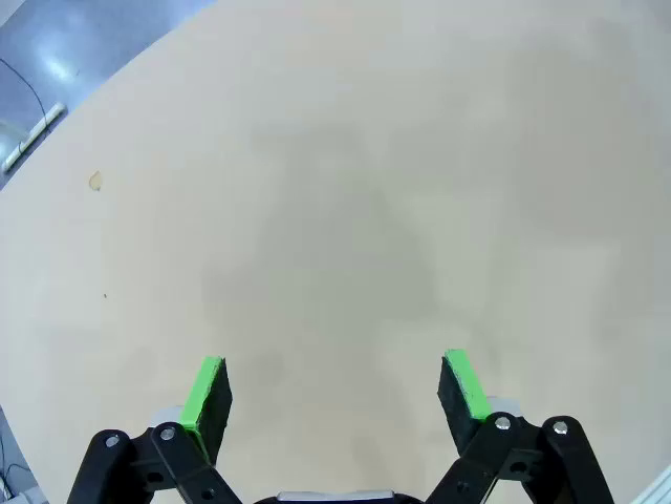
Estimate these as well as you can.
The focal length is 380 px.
Q: 62 centimetres — is the spot at pixel 373,211 closer than that to the camera?
A: yes
Q: How much distance lies between the spot at pixel 519,170 and the spot at pixel 627,79, point to point?
A: 16.7 centimetres
Q: Need depth of the spot at pixel 349,378 from the camera.
A: 24.7 centimetres
Q: What's the as-the-crow-flies distance from the spot at pixel 144,209 to the spot at pixel 77,378?
A: 16.2 centimetres
Q: Length of the straight line joining the spot at pixel 428,80 and the spot at pixel 349,378?
A: 22.5 centimetres
Q: From the camera, how far is the spot at pixel 144,209?
A: 27.9 centimetres
